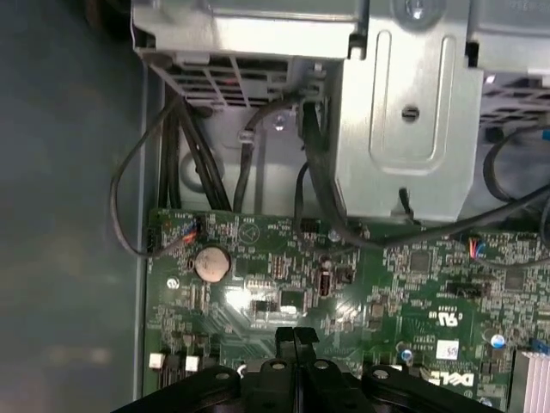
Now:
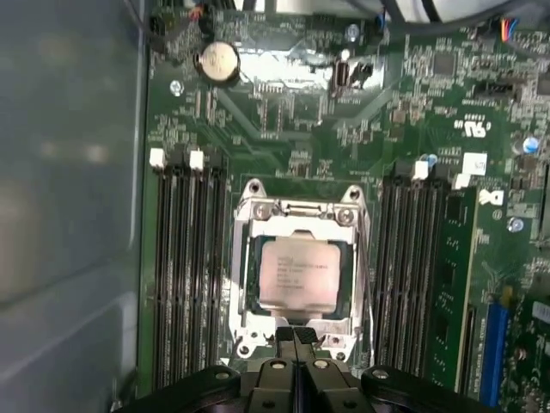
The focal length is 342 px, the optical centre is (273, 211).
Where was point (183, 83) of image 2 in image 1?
[179, 280]
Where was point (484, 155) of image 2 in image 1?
[456, 342]
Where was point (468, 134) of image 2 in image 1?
[442, 324]
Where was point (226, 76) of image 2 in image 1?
[218, 278]
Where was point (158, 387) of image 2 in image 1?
out of view
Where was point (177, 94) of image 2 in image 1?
[173, 288]
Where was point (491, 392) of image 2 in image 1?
out of view
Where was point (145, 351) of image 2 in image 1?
out of view
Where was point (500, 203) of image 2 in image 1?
[471, 384]
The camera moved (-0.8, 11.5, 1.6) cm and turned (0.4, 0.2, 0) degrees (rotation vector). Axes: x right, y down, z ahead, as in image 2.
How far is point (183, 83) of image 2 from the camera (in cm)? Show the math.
Match in image 1: (179, 280)
Lens distortion: small
With the camera's turn undone = (179, 280) rotated by (-0.4, -0.2, 0) degrees = (178, 283)
Disparity in y = 283 - 83 = 200 px
Pixels from centre = 283 - 211 = 72 px
Depth = (focal length * move down - pixels from centre * move ahead) / disparity = (342 * 11.5 - 72 * 1.6) / 200 = (3933 - 115.2) / 200 = 3817.8 / 200 = 19.1 cm
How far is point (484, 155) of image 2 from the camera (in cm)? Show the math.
Match in image 1: (456, 342)
Lens distortion: small
With the camera's turn undone = (456, 342) rotated by (-0.4, -0.2, 0) degrees = (455, 344)
Disparity in y = 344 - 155 = 189 px
Pixels from centre = 344 - 211 = 133 px
Depth = (focal length * move down - pixels from centre * move ahead) / disparity = (342 * 11.5 - 133 * 1.6) / 189 = (3933 - 212.8) / 189 = 3720.2 / 189 = 19.7 cm
